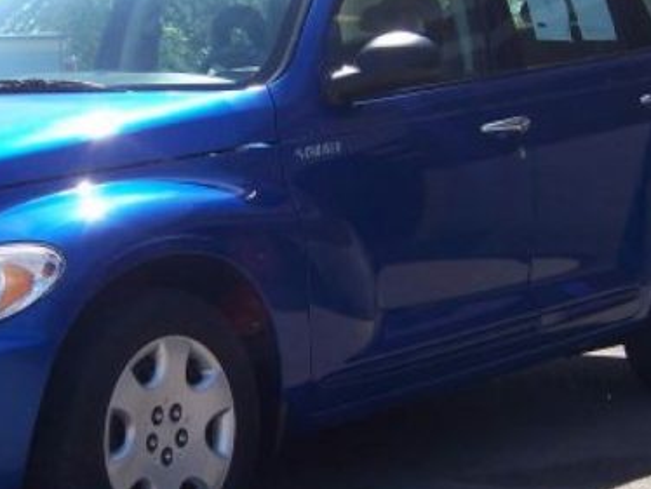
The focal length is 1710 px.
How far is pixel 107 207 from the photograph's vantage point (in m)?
4.57

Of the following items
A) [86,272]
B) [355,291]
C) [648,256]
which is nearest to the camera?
[86,272]

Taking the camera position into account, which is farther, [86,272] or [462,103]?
[462,103]

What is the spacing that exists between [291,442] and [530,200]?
125 cm

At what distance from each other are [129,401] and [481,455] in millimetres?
1971

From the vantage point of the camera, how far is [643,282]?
258 inches

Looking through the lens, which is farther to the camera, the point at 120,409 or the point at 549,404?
the point at 549,404

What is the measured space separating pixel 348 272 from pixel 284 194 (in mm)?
343

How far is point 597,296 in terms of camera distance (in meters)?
6.30

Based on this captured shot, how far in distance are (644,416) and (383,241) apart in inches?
72.6

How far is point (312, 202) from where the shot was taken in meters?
5.17

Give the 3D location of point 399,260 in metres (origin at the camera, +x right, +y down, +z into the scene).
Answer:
(0.23, 0.05, 5.43)

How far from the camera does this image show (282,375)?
5.05 meters

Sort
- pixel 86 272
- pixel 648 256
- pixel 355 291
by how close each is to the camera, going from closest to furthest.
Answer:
1. pixel 86 272
2. pixel 355 291
3. pixel 648 256

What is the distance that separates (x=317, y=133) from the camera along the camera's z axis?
5.24m

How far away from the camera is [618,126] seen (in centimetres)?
640

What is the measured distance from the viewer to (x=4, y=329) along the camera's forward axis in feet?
14.0

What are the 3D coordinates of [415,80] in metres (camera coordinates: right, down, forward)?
(0.29, -0.54, 5.63)

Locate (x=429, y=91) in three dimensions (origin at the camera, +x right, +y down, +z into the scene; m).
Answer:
(0.34, -0.50, 5.67)

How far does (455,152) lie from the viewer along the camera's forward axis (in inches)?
223

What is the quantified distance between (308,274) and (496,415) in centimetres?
199

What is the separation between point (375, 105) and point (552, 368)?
2.71 metres
